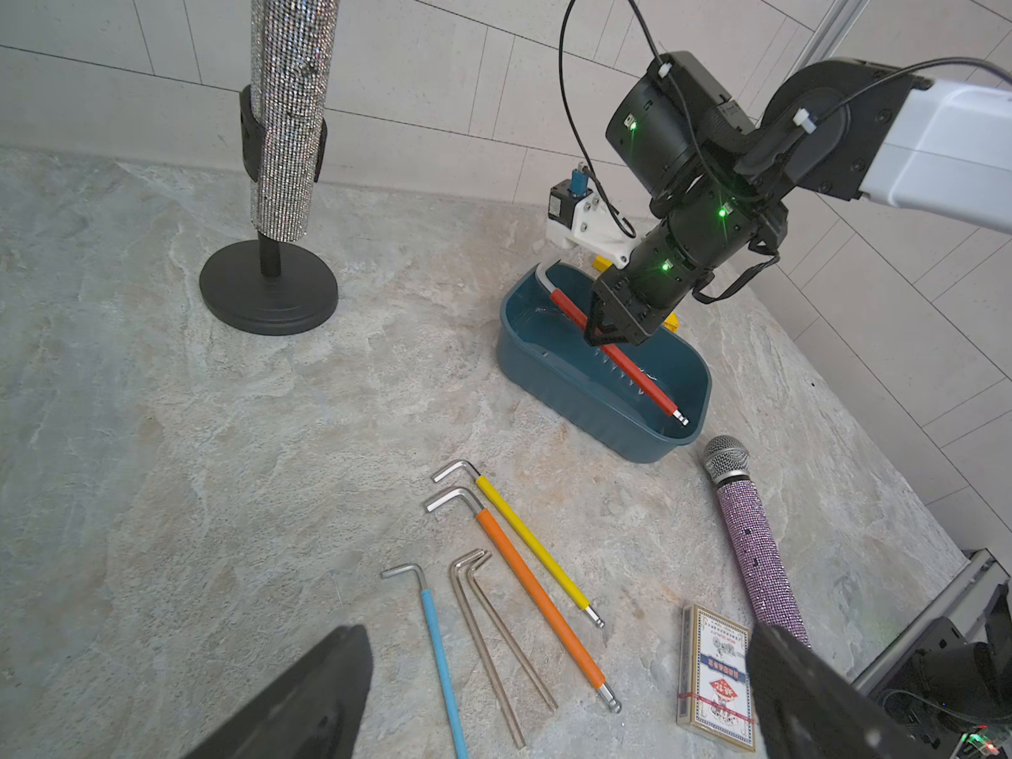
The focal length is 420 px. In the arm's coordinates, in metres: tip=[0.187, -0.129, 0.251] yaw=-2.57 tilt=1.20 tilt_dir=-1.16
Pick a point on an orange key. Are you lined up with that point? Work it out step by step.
Orange key: at (536, 592)
Spot straight below the gripper: (422, 723)
Gap right in the image ≈ 0.069 m
Gap up in the image ≈ 0.077 m
Image right, in the arm's axes = (cos(yaw), sin(yaw)) = (cos(-2.57), sin(-2.57)) = (-0.841, -0.541)
Image up, in the arm's axes = (-sin(yaw), cos(yaw)) = (0.541, -0.841)
Move = gap right × image right + gap up × image up = 0.069 × (-0.841, -0.541) + 0.077 × (0.541, -0.841) = (-0.016, -0.102) m
New position = tip + move = (0.187, -0.129) + (-0.016, -0.102) = (0.171, -0.231) m
Length of the move = √((-0.016)² + (-0.102)²) = 0.103 m
Lined up (within 0.02 m)? 0.103 ≥ 0.02, so no
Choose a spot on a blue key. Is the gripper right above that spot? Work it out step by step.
Blue key: at (440, 656)
Spot straight below the gripper: (422, 723)
Gap right in the image ≈ 0.004 m
Gap up in the image ≈ 0.034 m
Image right, in the arm's axes = (cos(yaw), sin(yaw)) = (cos(-2.57), sin(-2.57)) = (-0.841, -0.541)
Image up, in the arm's axes = (-sin(yaw), cos(yaw)) = (0.541, -0.841)
Move = gap right × image right + gap up × image up = 0.004 × (-0.841, -0.541) + 0.034 × (0.541, -0.841) = (0.015, -0.031) m
New position = tip + move = (0.187, -0.129) + (0.015, -0.031) = (0.202, -0.160) m
Length of the move = √(0.015² + (-0.031)²) = 0.034 m
Lined up (within 0.02 m)? 0.034 ≥ 0.02, so no
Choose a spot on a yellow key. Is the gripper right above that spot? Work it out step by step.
Yellow key: at (532, 545)
Spot straight below the gripper: (422, 723)
Gap right in the image ≈ 0.064 m
Gap up in the image ≈ 0.112 m
Image right, in the arm's axes = (cos(yaw), sin(yaw)) = (cos(-2.57), sin(-2.57)) = (-0.841, -0.541)
Image up, in the arm's axes = (-sin(yaw), cos(yaw)) = (0.541, -0.841)
Move = gap right × image right + gap up × image up = 0.064 × (-0.841, -0.541) + 0.112 × (0.541, -0.841) = (0.007, -0.129) m
New position = tip + move = (0.187, -0.129) + (0.007, -0.129) = (0.194, -0.258) m
Length of the move = √(0.007² + (-0.129)²) = 0.129 m
Lined up (within 0.02 m)? 0.129 ≥ 0.02, so no
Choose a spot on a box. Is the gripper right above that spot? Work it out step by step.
Box: at (562, 394)
Spot straight below the gripper: (422, 723)
Gap right in the image ≈ 0.081 m
Gap up in the image ≈ 0.248 m
Image right, in the arm's axes = (cos(yaw), sin(yaw)) = (cos(-2.57), sin(-2.57)) = (-0.841, -0.541)
Image up, in the arm's axes = (-sin(yaw), cos(yaw)) = (0.541, -0.841)
Move = gap right × image right + gap up × image up = 0.081 × (-0.841, -0.541) + 0.248 × (0.541, -0.841) = (0.066, -0.252) m
New position = tip + move = (0.187, -0.129) + (0.066, -0.252) = (0.253, -0.381) m
Length of the move = √(0.066² + (-0.252)²) = 0.260 m
Lined up (within 0.02 m)? 0.260 ≥ 0.02, so no
